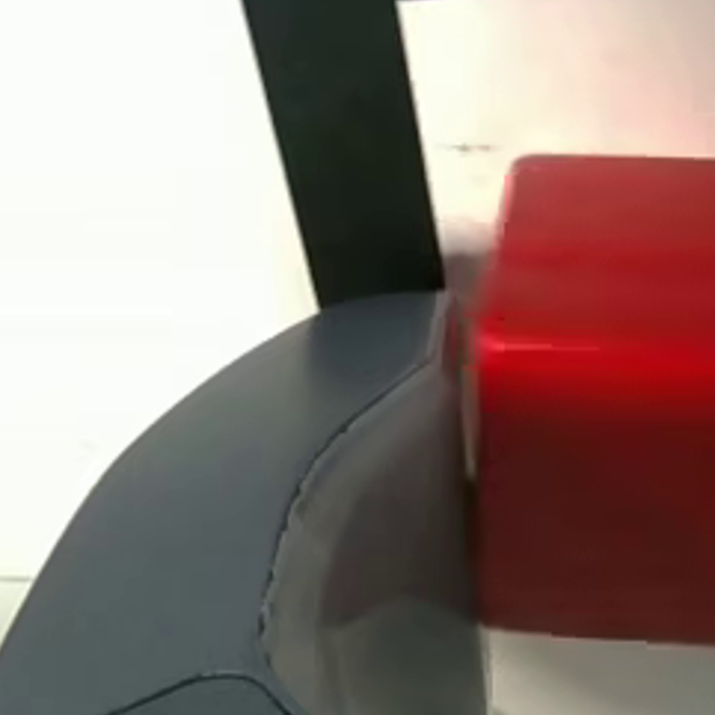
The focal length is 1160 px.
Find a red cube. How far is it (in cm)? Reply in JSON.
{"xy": [689, 321], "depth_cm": 11.0}
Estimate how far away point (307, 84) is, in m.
0.138
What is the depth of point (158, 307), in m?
0.161
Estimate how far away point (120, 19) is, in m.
0.136
